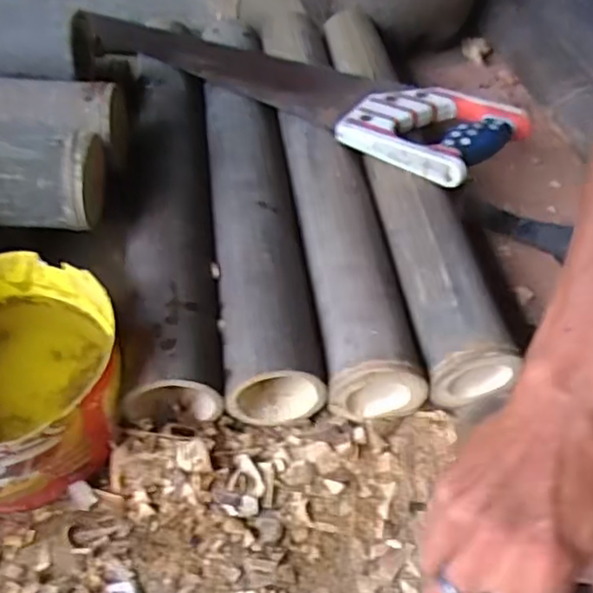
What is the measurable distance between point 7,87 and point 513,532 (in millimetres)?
498

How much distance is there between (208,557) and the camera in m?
0.440

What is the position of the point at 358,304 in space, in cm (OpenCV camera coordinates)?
(4.7, 0.6, 50.1)

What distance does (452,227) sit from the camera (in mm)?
555

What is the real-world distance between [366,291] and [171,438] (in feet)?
0.591

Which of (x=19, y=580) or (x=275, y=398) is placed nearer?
(x=19, y=580)

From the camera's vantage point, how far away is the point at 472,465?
31.9 cm

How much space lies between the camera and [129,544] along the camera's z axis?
449mm

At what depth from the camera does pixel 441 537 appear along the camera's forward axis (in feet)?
1.046

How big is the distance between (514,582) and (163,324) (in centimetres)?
28.9

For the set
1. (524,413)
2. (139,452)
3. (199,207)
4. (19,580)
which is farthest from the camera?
(199,207)

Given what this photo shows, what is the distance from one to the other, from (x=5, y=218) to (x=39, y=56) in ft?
0.568

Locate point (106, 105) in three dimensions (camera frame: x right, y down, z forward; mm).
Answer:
(-156, -156, 544)

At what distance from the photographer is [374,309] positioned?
0.499m

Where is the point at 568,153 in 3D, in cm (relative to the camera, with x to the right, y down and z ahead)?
(29.6, -15.6, 72.4)

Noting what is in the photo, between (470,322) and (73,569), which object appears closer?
(73,569)

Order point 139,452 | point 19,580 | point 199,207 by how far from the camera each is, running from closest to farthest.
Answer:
point 19,580 → point 139,452 → point 199,207

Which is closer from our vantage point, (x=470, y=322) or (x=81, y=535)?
(x=81, y=535)

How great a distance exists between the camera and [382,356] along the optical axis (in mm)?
469

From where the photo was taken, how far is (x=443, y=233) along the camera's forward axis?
547mm

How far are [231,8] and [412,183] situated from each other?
0.387 metres

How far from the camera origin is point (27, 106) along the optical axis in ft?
1.786

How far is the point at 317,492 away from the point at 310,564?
0.050 meters
